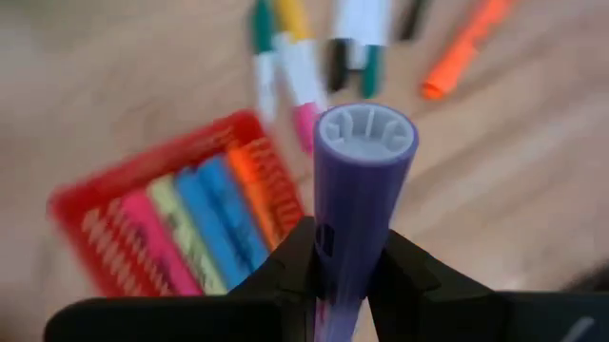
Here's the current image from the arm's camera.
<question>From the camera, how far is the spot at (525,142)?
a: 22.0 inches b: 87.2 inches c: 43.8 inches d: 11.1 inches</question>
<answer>d</answer>
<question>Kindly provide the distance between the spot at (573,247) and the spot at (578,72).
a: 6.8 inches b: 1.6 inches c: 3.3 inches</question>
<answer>a</answer>
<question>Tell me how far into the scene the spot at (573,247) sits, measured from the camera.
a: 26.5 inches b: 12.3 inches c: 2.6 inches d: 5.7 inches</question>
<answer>b</answer>
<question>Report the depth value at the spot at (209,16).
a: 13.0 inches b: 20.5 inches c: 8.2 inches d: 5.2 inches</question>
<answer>c</answer>
